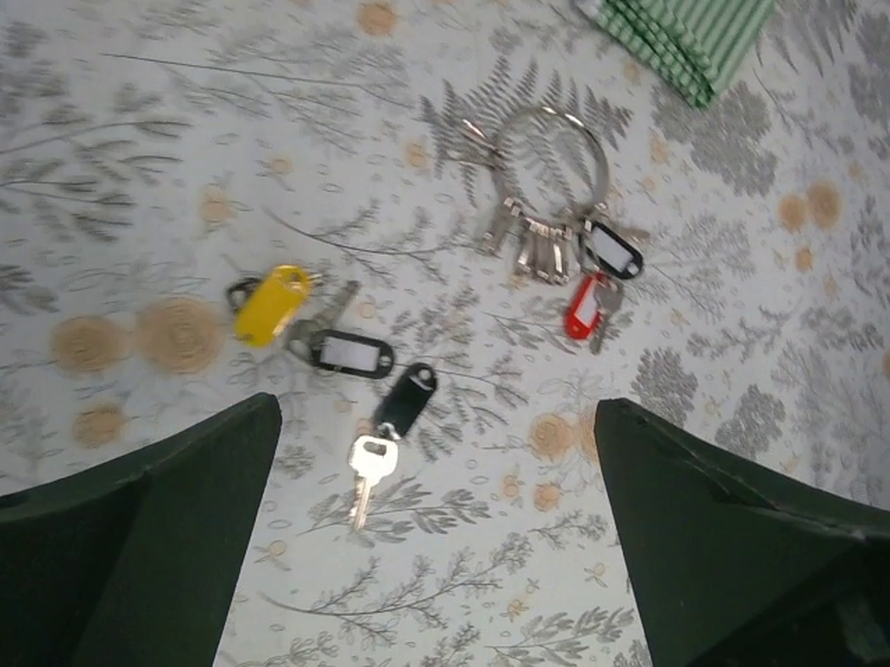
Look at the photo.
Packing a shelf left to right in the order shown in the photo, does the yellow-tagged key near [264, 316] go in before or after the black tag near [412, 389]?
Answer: Before.
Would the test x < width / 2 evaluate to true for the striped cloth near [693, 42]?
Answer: No.
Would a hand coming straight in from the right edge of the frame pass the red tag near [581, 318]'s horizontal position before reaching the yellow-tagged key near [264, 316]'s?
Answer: Yes.
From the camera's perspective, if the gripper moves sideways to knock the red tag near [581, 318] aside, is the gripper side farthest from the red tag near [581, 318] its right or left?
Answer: Left.
